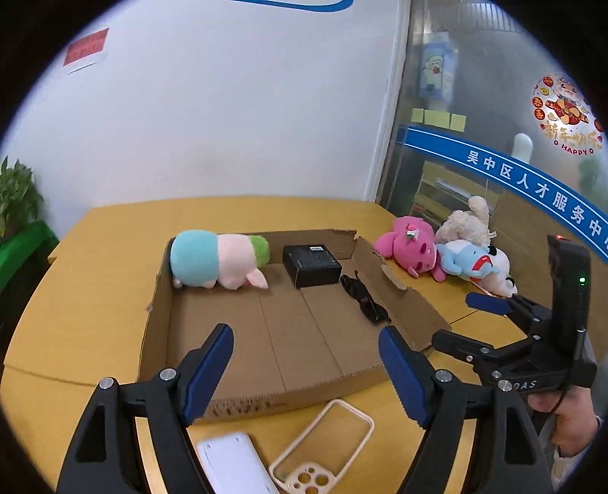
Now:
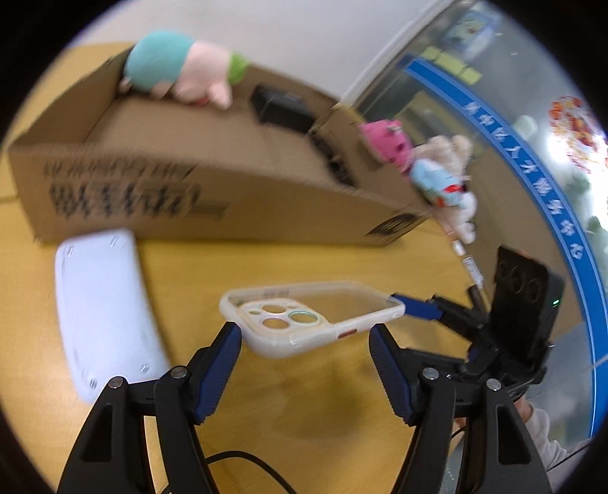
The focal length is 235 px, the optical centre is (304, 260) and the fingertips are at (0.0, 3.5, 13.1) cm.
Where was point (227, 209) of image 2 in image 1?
[288, 403]
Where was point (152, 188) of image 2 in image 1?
[241, 406]
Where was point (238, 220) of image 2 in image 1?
[297, 404]
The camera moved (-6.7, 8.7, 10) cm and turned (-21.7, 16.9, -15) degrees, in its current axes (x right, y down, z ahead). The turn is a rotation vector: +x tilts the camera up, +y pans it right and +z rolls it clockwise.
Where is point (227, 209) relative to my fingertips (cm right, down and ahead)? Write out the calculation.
In image 1: (288, 403)
Lens distortion: too large to triangulate
Estimated depth ~ 15.7 cm
Right of the camera ~ -5.5 cm
Down from the camera ~ -3.7 cm
Offset = (right, down, depth) - fingertips = (-5.5, -3.7, 15.7) - (0.0, 3.5, 13.1) = (-5.5, -7.2, 2.6) cm
If I closed now, would that point be between the fingertips? no
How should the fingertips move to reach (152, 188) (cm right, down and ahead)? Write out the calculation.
In image 1: (241, 406)
Lens distortion: too large to triangulate
Estimated depth ~ 11.3 cm
Right of the camera ~ -9.1 cm
Down from the camera ~ -4.3 cm
Offset = (right, down, depth) - fingertips = (-9.1, -4.3, 11.3) - (0.0, 3.5, 13.1) = (-9.1, -7.8, -1.8) cm
If I closed now, would that point be between the fingertips? no
